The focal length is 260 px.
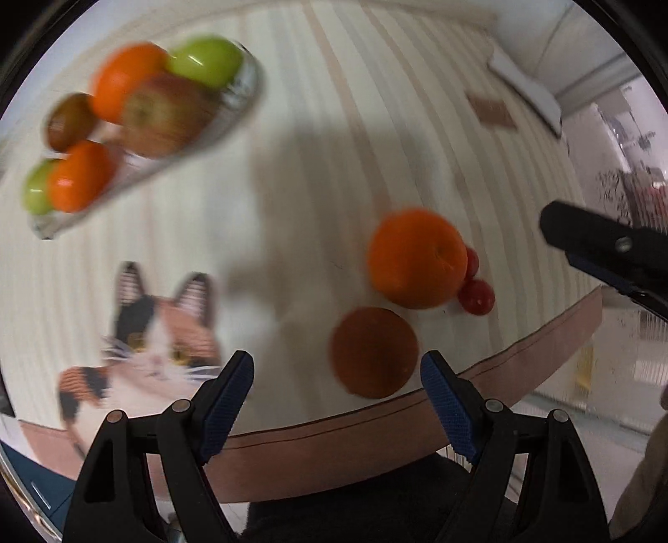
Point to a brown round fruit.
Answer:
(374, 353)

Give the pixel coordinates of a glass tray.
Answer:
(242, 90)

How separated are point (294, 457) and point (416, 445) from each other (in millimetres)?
101

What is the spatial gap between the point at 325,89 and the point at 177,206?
15.7 cm

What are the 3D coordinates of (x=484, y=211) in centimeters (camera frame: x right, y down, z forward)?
(13.3, -6.4, 19.4)

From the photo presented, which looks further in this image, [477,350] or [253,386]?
[477,350]

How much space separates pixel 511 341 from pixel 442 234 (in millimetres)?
145

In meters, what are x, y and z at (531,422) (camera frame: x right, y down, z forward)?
(0.066, 0.046, 0.057)

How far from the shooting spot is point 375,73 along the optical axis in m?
0.184

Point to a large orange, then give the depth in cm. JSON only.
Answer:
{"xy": [418, 259], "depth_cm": 13.3}

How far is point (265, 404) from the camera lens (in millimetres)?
163

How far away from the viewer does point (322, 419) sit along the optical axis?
0.552ft

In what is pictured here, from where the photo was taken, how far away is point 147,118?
0.095 meters

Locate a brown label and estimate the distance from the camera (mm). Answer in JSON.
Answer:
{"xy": [491, 110], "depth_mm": 204}

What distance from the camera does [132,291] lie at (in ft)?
0.497

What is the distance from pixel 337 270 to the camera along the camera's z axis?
174 millimetres

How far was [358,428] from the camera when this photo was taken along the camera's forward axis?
0.560 ft

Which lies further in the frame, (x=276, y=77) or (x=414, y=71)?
(x=414, y=71)

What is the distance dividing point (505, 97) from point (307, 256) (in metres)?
0.333

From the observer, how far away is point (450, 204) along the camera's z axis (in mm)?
188

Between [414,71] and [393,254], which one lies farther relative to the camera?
[414,71]
